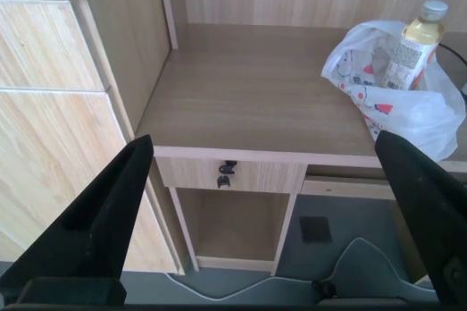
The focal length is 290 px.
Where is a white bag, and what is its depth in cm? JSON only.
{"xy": [421, 113], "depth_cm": 42.7}
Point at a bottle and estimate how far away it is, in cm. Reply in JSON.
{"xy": [423, 32], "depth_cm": 49.3}
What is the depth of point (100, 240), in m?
0.08
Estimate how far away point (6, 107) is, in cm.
44.0
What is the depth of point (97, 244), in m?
0.08
